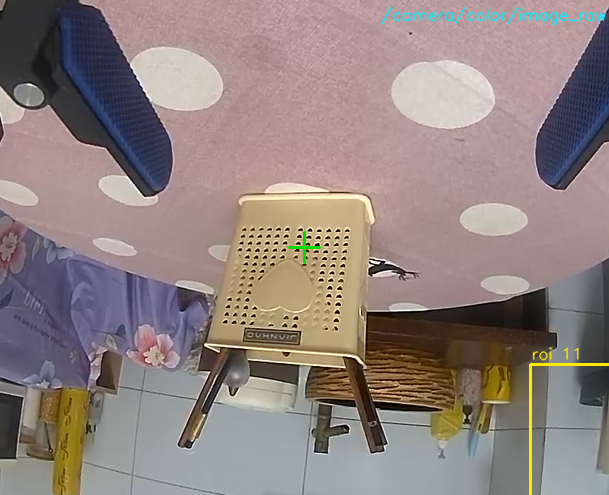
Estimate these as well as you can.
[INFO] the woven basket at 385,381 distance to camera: 96 centimeters
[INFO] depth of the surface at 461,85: 27 centimeters
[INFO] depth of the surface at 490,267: 54 centimeters
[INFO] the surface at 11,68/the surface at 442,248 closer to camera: the surface at 11,68
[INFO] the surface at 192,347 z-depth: 112 centimeters
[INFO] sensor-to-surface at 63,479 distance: 114 centimeters
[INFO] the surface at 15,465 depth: 110 centimeters
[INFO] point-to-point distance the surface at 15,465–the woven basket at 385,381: 118 centimeters
